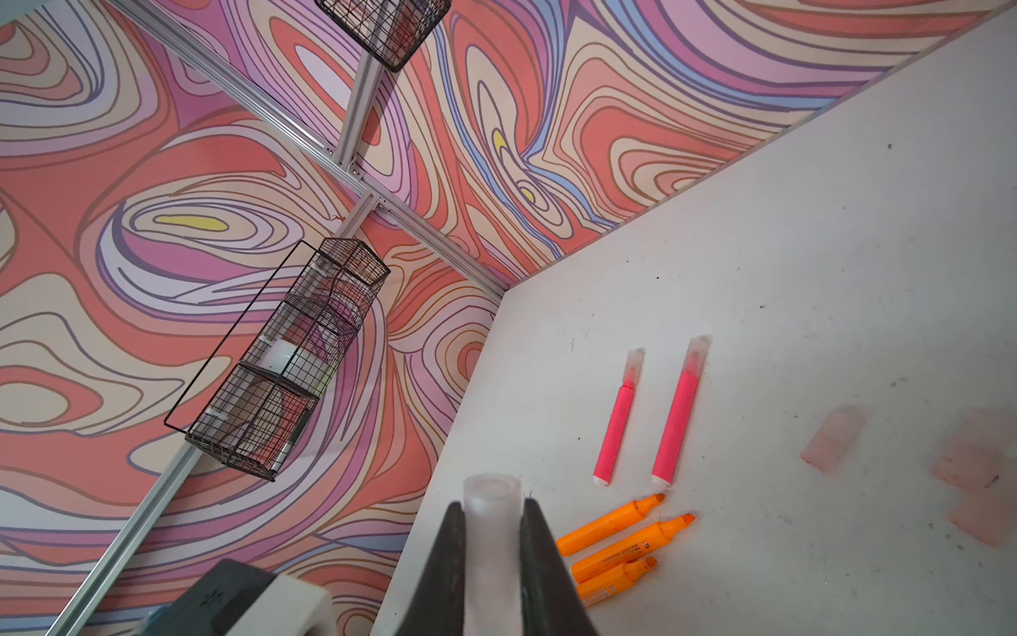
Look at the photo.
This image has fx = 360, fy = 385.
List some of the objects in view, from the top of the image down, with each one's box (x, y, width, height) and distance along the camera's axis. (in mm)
black wire basket: [164, 238, 226, 243], 594 mm
pink marker: [652, 335, 59, 153], 301 mm
pink marker: [594, 349, 51, 138], 352 mm
translucent pink plastic piece: [800, 405, 64, 68], 226 mm
orange marker: [557, 493, 108, 63], 303 mm
orange marker: [572, 514, 124, 69], 283 mm
orange marker: [577, 556, 80, 51], 281 mm

